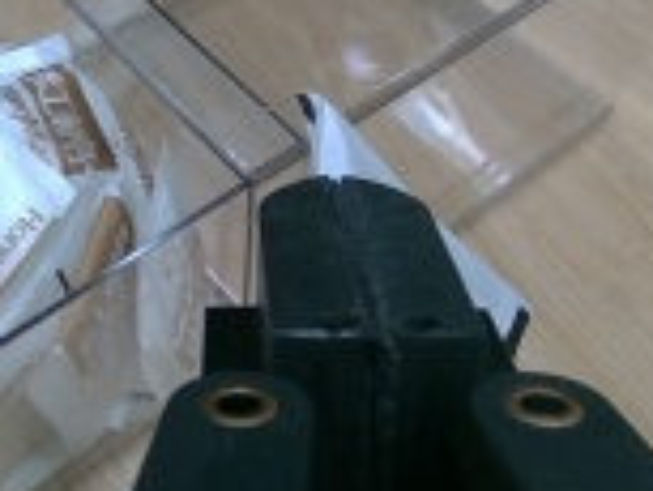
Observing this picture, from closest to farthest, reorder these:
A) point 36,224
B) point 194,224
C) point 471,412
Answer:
point 471,412, point 194,224, point 36,224

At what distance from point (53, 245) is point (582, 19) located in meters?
0.163

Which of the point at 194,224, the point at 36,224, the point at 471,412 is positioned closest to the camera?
the point at 471,412

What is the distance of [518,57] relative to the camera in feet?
0.846

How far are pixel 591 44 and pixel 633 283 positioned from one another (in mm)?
86

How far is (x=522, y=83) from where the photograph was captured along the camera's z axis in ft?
0.906

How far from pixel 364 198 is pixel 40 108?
175 millimetres

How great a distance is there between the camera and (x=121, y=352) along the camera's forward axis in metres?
0.252

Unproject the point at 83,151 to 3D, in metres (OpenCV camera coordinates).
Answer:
(-0.072, -0.028, 0.269)

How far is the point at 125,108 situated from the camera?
26.4 cm

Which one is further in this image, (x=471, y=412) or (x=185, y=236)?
(x=185, y=236)

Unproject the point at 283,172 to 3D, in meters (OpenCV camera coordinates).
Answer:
(-0.010, -0.016, 0.205)

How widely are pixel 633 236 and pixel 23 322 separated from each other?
0.219 m

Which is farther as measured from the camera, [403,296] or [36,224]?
[36,224]

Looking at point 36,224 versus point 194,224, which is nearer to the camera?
point 194,224

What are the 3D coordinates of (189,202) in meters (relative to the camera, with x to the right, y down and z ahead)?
(-0.039, -0.012, 0.259)

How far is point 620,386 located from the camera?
30.6 cm

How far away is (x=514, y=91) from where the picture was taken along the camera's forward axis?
10.88 inches

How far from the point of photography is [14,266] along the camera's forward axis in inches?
9.57

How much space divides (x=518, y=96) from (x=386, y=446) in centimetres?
21.6

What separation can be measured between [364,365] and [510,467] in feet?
0.060

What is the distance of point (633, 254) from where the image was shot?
1.099 feet

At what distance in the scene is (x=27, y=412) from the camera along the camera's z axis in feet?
0.743
